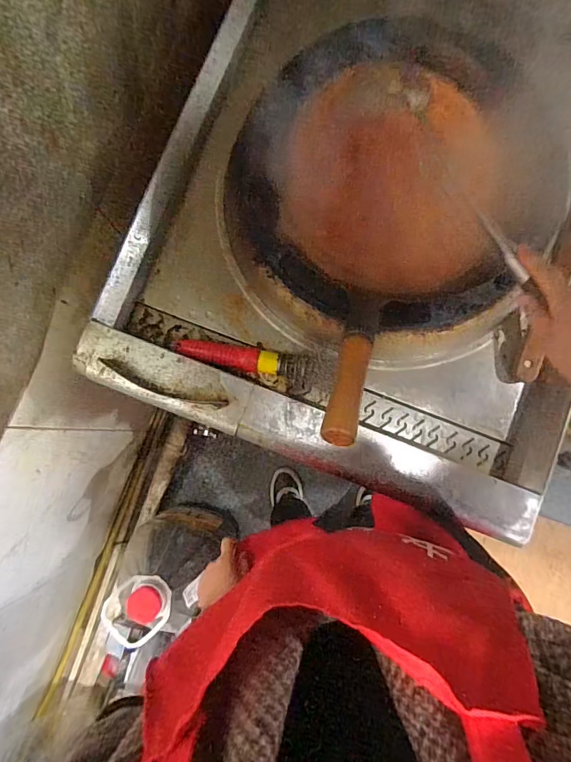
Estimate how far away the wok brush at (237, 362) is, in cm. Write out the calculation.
Edges: (174, 350), (309, 371)
True size across the line of sight ≈ 20.8 cm
Size in pixels = √((309 − 174)² + (371 − 350)²) = 137 px
Focal length ≈ 440 px
Distance from the camera = focal length × true size / size in pixels = 440 × 20.8 / 137 = 66.8 cm
